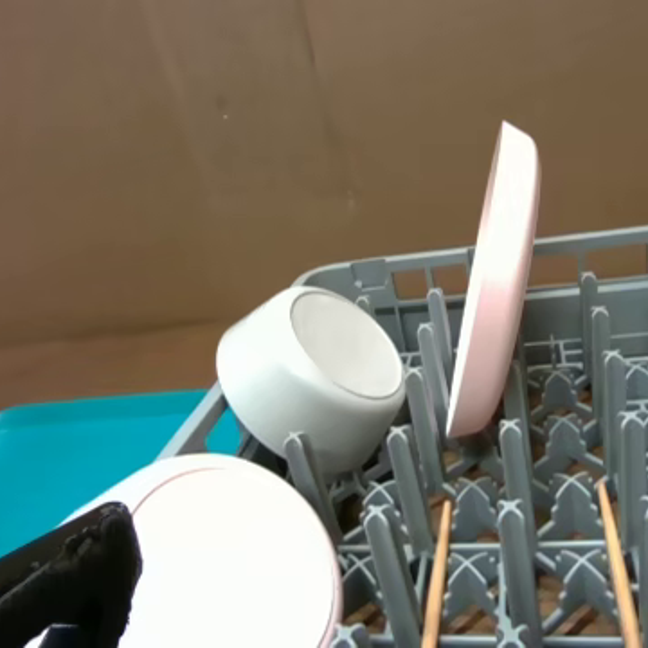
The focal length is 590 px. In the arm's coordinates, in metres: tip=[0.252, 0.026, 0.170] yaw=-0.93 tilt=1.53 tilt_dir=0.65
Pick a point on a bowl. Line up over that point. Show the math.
Bowl: at (323, 368)
Where the gripper would land: below the picture
Gap right in the picture ≈ -0.066 m
Gap up in the picture ≈ 0.203 m
Picture right, in the arm's axes = (cos(yaw), sin(yaw)) = (cos(-0.93), sin(-0.93)) = (0.598, -0.802)
Picture up, in the arm's axes = (-sin(yaw), cos(yaw)) = (0.802, 0.598)
Move = gap right × picture right + gap up × picture up = -0.066 × (0.598, -0.802) + 0.203 × (0.802, 0.598) = (0.123, 0.174) m
Target = tip + move = (0.252, 0.026) + (0.123, 0.174) = (0.375, 0.200) m
Distance to move = √(0.123² + 0.174²) = 0.213 m
Lined up already (within 0.02 m)? 0.213 ≥ 0.02, so no
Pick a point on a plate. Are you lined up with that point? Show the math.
Plate: at (501, 270)
Where the gripper would land: below the picture
Gap right in the picture ≈ 0.033 m
Gap up in the picture ≈ 0.180 m
Picture right, in the arm's axes = (cos(yaw), sin(yaw)) = (cos(-0.93), sin(-0.93)) = (0.598, -0.802)
Picture up, in the arm's axes = (-sin(yaw), cos(yaw)) = (0.802, 0.598)
Move = gap right × picture right + gap up × picture up = 0.033 × (0.598, -0.802) + 0.180 × (0.802, 0.598) = (0.164, 0.081) m
Target = tip + move = (0.252, 0.026) + (0.164, 0.081) = (0.416, 0.107) m
Distance to move = √(0.164² + 0.081²) = 0.183 m
Lined up (within 0.02 m)? 0.183 ≥ 0.02, so no
